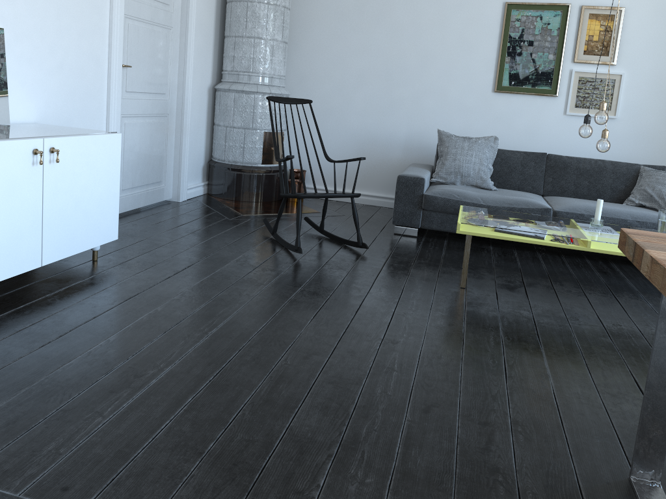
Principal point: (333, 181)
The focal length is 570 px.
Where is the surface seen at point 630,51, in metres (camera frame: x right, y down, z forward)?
(2.61, -1.14, 5.03)

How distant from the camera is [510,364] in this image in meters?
2.38

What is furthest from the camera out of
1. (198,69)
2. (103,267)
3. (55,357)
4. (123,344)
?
(198,69)

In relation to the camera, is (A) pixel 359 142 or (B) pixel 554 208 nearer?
(B) pixel 554 208

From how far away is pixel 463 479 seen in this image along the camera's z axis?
162cm

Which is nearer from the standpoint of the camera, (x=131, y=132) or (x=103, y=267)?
(x=103, y=267)

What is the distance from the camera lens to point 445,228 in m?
4.45

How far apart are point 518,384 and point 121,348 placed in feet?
5.06

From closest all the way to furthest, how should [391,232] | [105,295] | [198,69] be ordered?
[105,295], [391,232], [198,69]

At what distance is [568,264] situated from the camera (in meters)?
4.12

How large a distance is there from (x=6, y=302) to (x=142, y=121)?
2.17 metres

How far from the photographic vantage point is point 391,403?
199 centimetres

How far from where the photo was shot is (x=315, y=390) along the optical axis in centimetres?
204

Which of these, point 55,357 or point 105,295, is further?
point 105,295

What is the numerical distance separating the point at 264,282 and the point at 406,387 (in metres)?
1.22

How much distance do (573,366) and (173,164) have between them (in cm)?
368

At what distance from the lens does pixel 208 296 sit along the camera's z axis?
9.36 ft

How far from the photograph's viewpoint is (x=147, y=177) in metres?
4.65

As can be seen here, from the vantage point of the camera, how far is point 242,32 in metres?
5.21

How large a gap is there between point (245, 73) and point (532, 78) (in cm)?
263

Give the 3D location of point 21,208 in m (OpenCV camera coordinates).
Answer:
(-1.39, 0.12, 2.55)

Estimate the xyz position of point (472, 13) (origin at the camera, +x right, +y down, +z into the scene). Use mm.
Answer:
(1292, -1551, 5305)

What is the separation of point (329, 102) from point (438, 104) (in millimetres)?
1078
